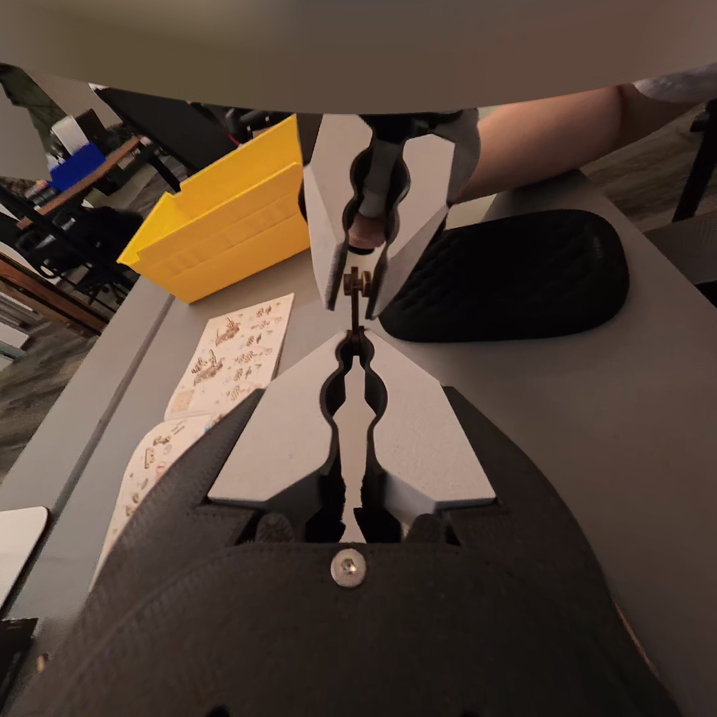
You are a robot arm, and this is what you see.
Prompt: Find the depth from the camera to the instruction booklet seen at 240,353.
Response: Roughly 35.0 centimetres from the viewpoint.

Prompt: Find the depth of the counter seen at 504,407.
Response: Roughly 19.9 centimetres from the viewpoint.

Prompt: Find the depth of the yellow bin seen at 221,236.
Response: Roughly 38.9 centimetres from the viewpoint.

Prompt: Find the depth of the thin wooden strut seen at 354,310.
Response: Roughly 13.1 centimetres from the viewpoint.

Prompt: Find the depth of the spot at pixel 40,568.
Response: Roughly 28.6 centimetres from the viewpoint.

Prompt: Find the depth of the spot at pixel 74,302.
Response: Roughly 183.9 centimetres from the viewpoint.

